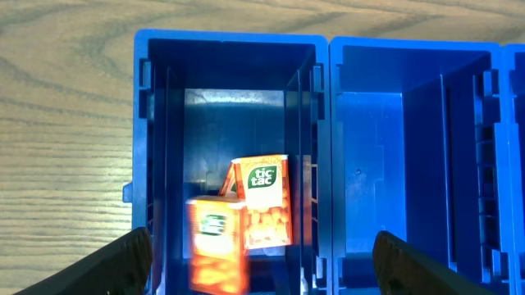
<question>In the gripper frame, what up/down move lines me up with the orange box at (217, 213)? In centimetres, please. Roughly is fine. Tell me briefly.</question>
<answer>You'd move 4 cm down.</answer>
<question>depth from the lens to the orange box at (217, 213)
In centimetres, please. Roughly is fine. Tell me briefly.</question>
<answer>The camera is 17 cm from the orange box at (217, 213).</answer>
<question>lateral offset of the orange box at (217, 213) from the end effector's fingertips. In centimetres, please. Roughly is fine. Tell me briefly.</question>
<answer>Maybe 3 cm left.</answer>
